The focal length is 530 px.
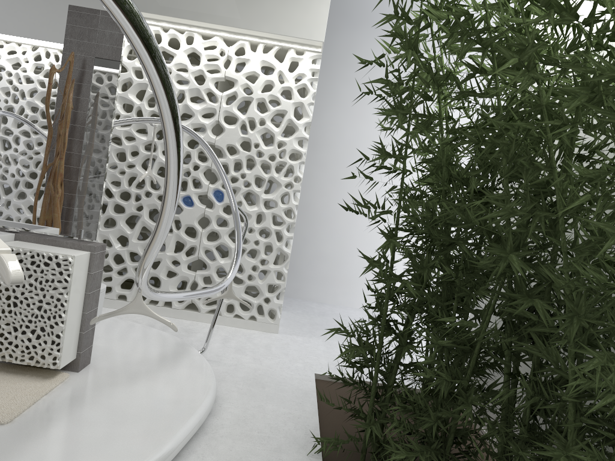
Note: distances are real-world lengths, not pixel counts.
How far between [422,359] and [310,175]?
11.2ft

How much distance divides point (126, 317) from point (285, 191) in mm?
2156

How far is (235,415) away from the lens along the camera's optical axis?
11.8 feet

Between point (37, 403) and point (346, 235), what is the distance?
5.64 m

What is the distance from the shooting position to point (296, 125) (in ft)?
19.0

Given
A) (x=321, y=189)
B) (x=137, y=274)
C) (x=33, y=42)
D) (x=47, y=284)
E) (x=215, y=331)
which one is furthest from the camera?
(x=321, y=189)

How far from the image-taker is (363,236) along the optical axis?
8.15 m

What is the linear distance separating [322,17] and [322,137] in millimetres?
2809

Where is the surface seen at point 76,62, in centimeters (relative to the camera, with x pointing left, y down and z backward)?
(153, -111, -352)

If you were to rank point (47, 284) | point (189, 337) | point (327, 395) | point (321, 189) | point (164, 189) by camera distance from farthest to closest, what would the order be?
1. point (321, 189)
2. point (189, 337)
3. point (327, 395)
4. point (47, 284)
5. point (164, 189)

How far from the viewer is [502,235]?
2.36 m

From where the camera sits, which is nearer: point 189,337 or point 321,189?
point 189,337

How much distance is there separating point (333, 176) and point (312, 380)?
163 inches

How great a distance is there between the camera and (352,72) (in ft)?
26.3

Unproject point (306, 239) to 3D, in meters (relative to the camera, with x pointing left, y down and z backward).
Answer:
(0.01, 0.13, -8.14)

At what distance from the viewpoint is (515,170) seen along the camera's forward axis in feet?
6.58

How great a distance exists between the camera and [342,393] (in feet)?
14.7

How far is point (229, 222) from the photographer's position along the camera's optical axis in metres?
5.84

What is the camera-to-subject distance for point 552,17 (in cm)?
179

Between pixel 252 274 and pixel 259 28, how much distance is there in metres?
2.57

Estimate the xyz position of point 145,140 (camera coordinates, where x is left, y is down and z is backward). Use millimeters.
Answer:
(1762, -980, -5775)

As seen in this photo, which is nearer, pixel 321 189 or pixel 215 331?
pixel 215 331
